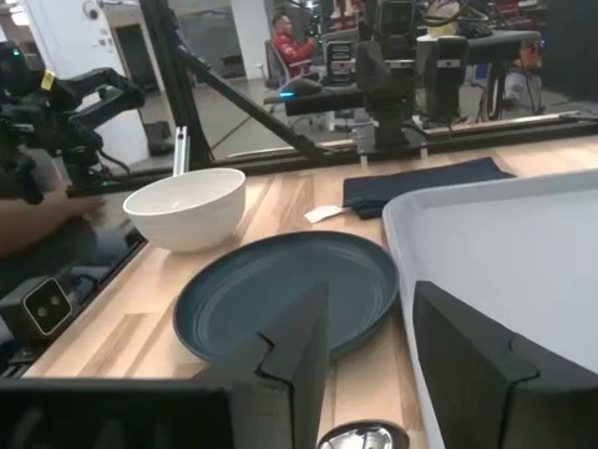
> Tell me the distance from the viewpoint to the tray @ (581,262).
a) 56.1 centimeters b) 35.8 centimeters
b)
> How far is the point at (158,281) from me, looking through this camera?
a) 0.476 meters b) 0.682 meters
a)
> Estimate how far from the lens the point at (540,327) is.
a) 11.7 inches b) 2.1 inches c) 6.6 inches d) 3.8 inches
a)
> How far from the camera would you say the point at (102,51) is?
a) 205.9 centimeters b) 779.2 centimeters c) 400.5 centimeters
c)
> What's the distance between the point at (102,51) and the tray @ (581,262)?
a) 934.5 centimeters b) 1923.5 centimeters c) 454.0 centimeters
c)
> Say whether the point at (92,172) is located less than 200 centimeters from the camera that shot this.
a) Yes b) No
a)
